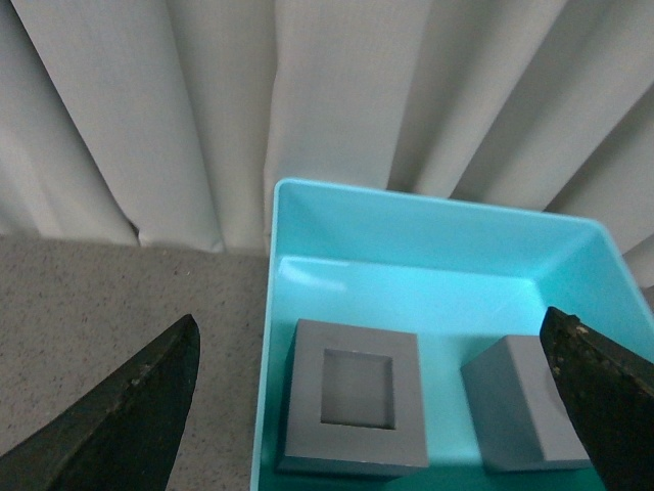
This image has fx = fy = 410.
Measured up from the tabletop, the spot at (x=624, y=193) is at 128 mm.
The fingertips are 259 mm off the tabletop.
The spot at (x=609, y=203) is 111 mm above the tabletop.
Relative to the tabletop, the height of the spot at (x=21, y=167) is 85 mm.
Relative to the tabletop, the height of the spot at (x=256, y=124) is 150 mm.
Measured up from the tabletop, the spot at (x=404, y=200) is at 102 mm.
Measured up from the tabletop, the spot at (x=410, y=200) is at 102 mm.
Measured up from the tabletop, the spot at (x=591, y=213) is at 92 mm.
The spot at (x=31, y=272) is 0 mm above the tabletop.
